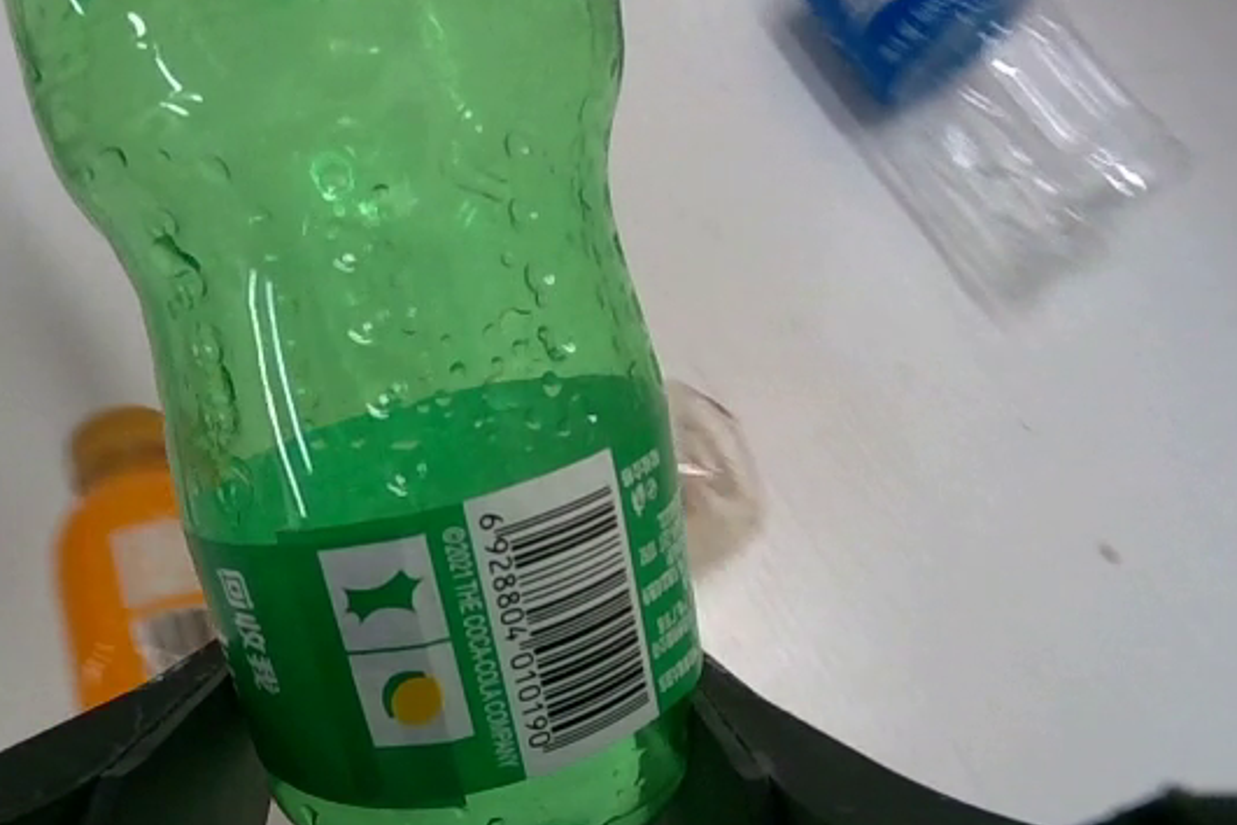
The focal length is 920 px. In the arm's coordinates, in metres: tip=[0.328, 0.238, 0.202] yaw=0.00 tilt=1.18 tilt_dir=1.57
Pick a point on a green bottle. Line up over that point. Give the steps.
Green bottle: at (343, 178)
Where the gripper would land: (462, 649)
Offset right in the image ≈ -0.011 m
Offset up in the image ≈ 0.035 m
Image right, in the arm's axes = (cos(yaw), sin(yaw)) = (cos(0.00), sin(0.00)) = (1.000, 0.000)
Image up, in the arm's axes = (-sin(yaw), cos(yaw)) = (0.000, 1.000)
Move = offset right × image right + offset up × image up = -0.011 × (1.000, 0.000) + 0.035 × (0.000, 1.000) = (-0.011, 0.035) m
Goal = tip + move = (0.328, 0.238) + (-0.011, 0.035) = (0.317, 0.273) m
Length of the move = √((-0.011)² + 0.035²) = 0.037 m
Already lined up (within 0.02 m)? 0.037 ≥ 0.02, so no
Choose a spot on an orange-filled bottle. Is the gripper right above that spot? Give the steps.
Orange-filled bottle: at (124, 574)
Where the gripper would land: (462, 649)
Offset right in the image ≈ -0.105 m
Offset up in the image ≈ 0.041 m
Image right, in the arm's axes = (cos(yaw), sin(yaw)) = (cos(0.00), sin(0.00)) = (1.000, 0.000)
Image up, in the arm's axes = (-sin(yaw), cos(yaw)) = (0.000, 1.000)
Move = offset right × image right + offset up × image up = -0.105 × (1.000, 0.000) + 0.041 × (0.000, 1.000) = (-0.105, 0.041) m
Goal = tip + move = (0.328, 0.238) + (-0.105, 0.041) = (0.223, 0.279) m
Length of the move = √((-0.105)² + 0.041²) = 0.113 m
Lined up (within 0.02 m)? 0.113 ≥ 0.02, so no
